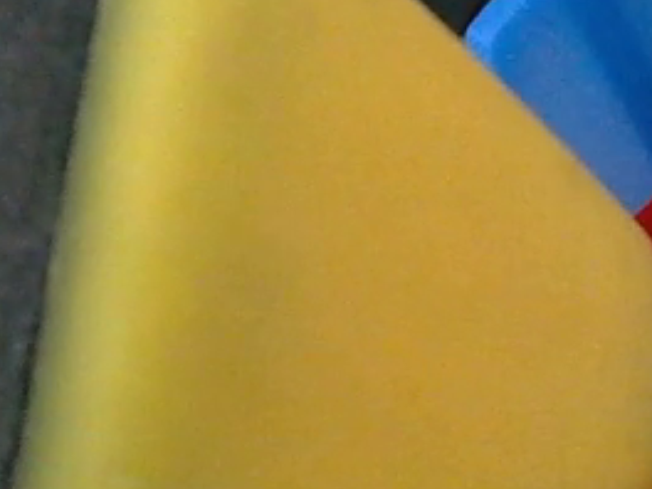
[INFO] the spot at <107, 112> camera depth: 3.7 centimeters
[INFO] the spot at <564, 122> range from camera: 28.2 centimeters
[INFO] the spot at <366, 186> camera range: 4.2 centimeters
[INFO] lens-to-spot at <507, 292> distance: 4.7 centimeters
[INFO] the spot at <584, 109> camera depth: 28.5 centimeters
[INFO] the spot at <517, 240> distance from viewpoint: 4.8 centimeters
[INFO] the spot at <396, 277> depth value: 4.2 centimeters
